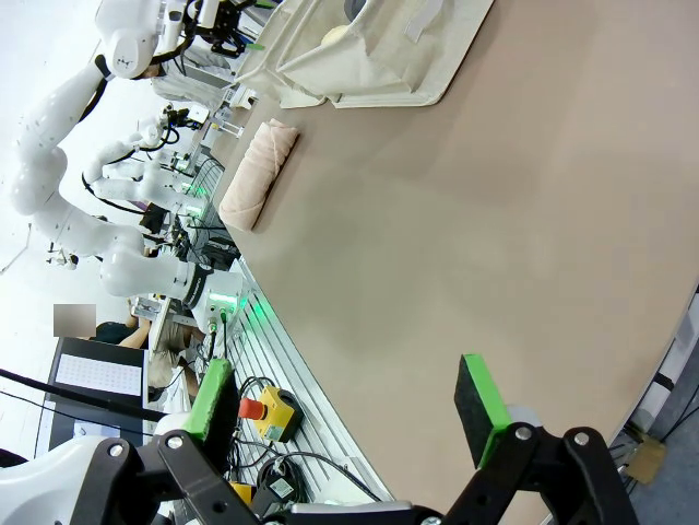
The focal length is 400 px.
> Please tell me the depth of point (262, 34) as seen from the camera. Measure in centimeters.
About 79.2 centimeters
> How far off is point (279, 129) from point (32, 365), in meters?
About 4.259 meters
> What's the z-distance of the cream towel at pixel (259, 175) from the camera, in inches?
About 27.5 inches
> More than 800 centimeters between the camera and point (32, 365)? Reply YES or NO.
NO
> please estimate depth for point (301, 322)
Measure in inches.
About 19.0 inches
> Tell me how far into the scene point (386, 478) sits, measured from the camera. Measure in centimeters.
About 29.3 centimeters
